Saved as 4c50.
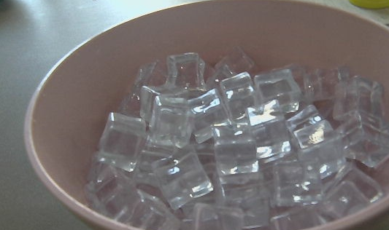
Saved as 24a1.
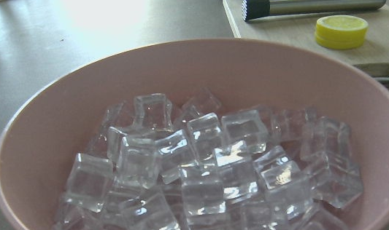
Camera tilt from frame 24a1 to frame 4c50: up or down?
down
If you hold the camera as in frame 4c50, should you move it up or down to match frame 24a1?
up
